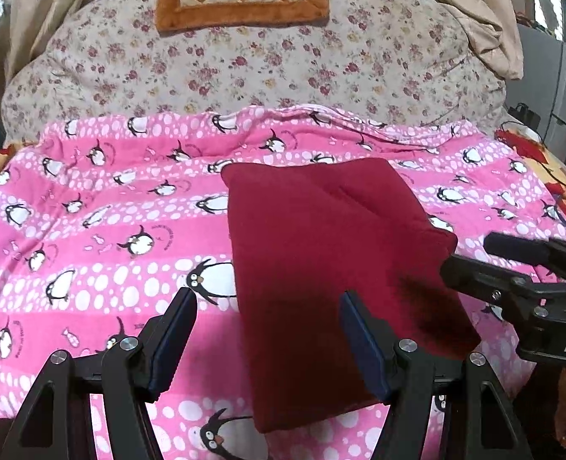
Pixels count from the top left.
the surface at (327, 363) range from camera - 14.0 cm
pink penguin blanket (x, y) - (59, 230)
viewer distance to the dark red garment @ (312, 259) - 19.3 cm
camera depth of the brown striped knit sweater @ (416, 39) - No brown striped knit sweater visible
